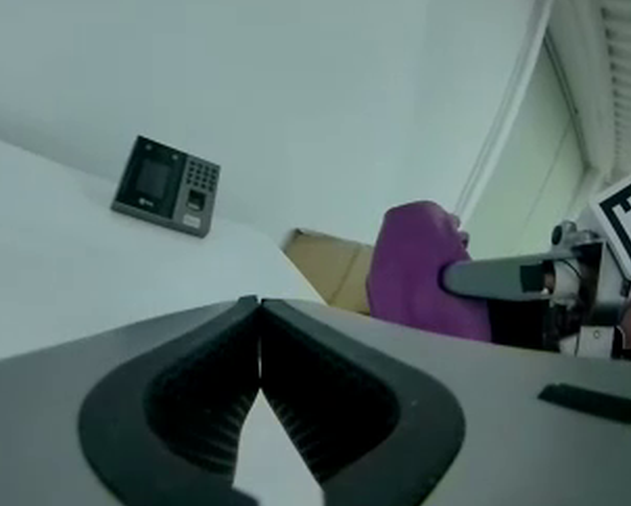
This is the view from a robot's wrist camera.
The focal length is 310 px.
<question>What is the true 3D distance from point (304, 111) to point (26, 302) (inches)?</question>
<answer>Approx. 29 in.</answer>
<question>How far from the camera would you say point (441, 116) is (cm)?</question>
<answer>Approx. 110 cm.</answer>
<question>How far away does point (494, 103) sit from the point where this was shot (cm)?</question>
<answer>Approx. 129 cm.</answer>
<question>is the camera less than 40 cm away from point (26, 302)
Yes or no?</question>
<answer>Yes.</answer>
